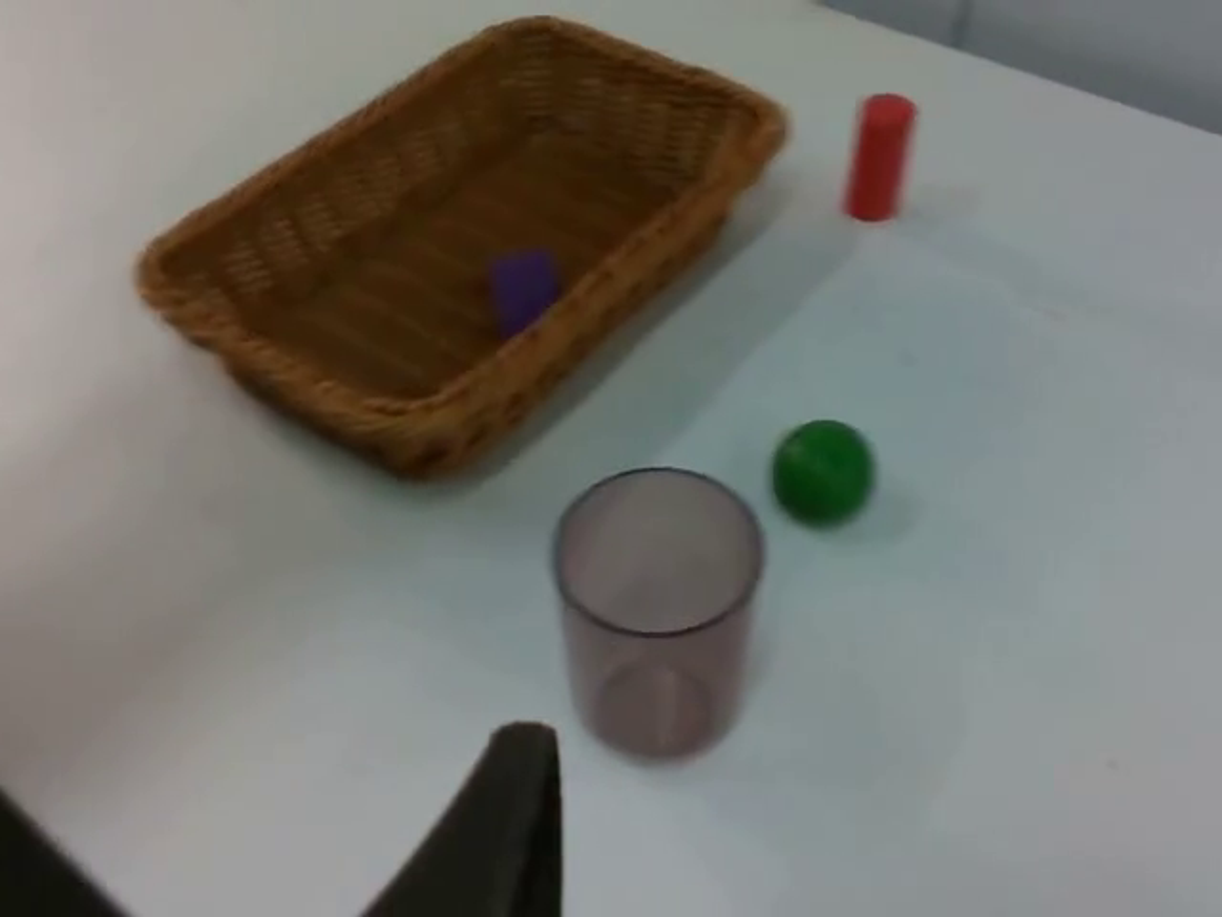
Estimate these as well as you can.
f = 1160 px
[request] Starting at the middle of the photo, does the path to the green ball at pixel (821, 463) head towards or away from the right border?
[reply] towards
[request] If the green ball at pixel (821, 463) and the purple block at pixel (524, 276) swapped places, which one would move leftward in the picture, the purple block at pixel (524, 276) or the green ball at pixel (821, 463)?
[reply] the green ball
